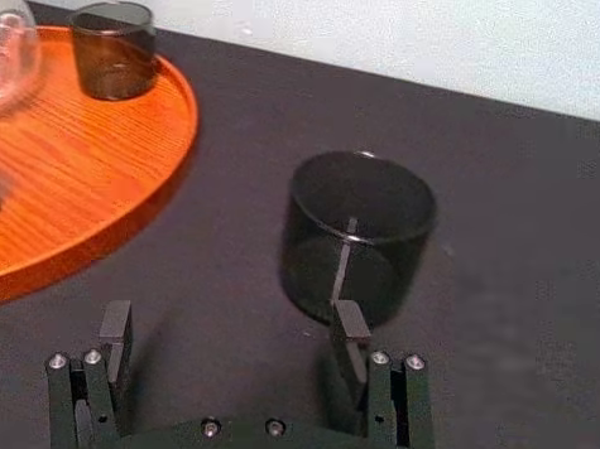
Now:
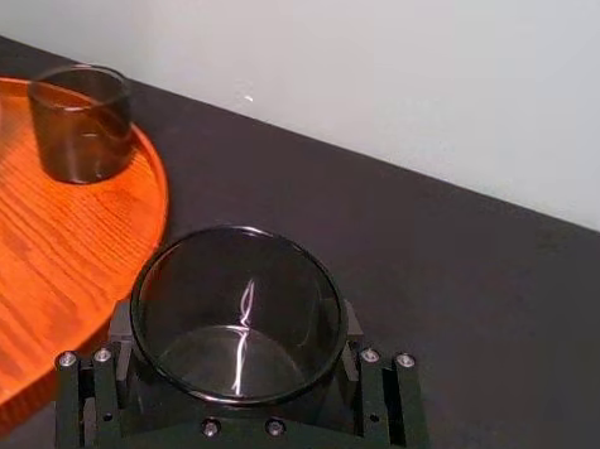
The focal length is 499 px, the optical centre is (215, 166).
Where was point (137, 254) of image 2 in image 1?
[177, 144]
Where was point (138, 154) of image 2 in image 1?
[160, 77]
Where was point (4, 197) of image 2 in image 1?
[55, 114]
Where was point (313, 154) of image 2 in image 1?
[309, 70]
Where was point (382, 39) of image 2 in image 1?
out of view
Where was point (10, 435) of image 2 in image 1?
[105, 258]
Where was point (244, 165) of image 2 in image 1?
[251, 81]
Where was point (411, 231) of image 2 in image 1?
[394, 118]
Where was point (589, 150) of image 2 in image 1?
[534, 43]
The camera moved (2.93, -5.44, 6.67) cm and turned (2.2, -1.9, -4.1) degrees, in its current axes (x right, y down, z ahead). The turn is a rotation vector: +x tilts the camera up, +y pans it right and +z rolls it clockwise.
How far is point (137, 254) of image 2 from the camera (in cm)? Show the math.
Same point in image 1: (177, 144)
Lens distortion: small
Without the rotation = (177, 144) rotated by (-2.2, 1.9, 4.1) degrees = (195, 161)
Parallax in y = 161 − 254 = -93 px
Pixels from centre = 161 − 166 = -5 px
Depth = (focal length × move down − pixels from centre × move ahead) / parallax = (499 × (-5.44) − (-5) × 6.67) / (-93) = (-2714.56 − (-33.35)) / (-93) = -2681.21 / (-93) = 28.8 cm
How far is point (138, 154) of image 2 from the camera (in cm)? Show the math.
Same point in image 1: (160, 77)
Lens distortion: small
Without the rotation = (160, 77) rotated by (-2.2, 1.9, 4.1) degrees = (183, 94)
Parallax in y = 94 − 154 = -60 px
Pixels from centre = 94 − 166 = -72 px
Depth = (focal length × move down − pixels from centre × move ahead) / parallax = (499 × (-5.44) − (-72) × 6.67) / (-60) = (-2714.56 − (-480.24)) / (-60) = -2234.32 / (-60) = 37.2 cm
